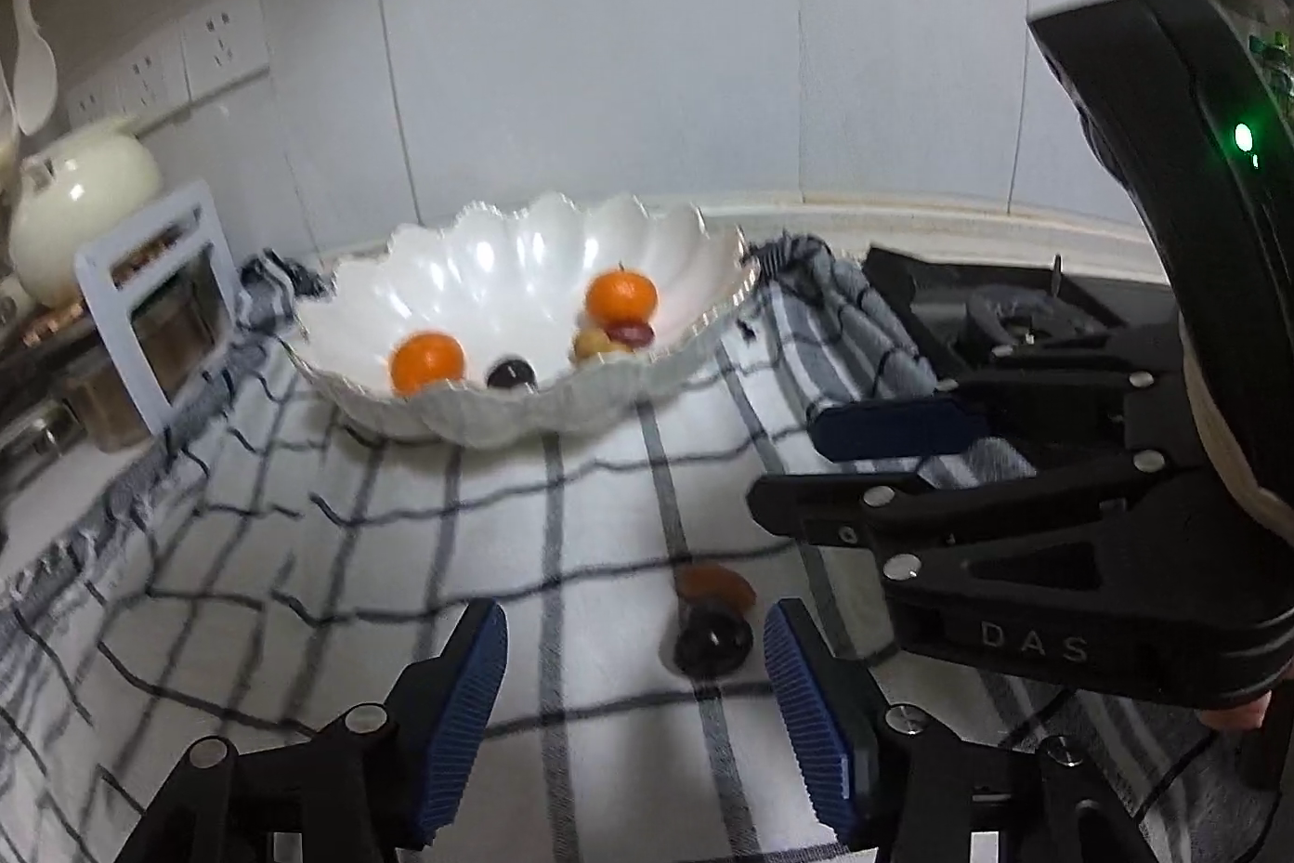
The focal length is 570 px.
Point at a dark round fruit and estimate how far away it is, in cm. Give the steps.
Pixel: (713, 643)
Endpoints: (710, 679), (717, 599)
Size in the image = sqrt((717 - 710)^2 + (679 - 599)^2) = 80 px
True size: about 2.8 cm
Distance = focal length * true size / size in the image = 570 * 2.8 / 80 = 19.9 cm
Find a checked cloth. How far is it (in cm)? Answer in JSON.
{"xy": [361, 575], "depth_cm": 23.8}
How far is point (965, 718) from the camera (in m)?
0.166
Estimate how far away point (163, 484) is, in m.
0.289
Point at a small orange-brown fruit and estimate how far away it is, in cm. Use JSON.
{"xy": [716, 587], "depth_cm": 21.2}
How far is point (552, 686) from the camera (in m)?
0.197
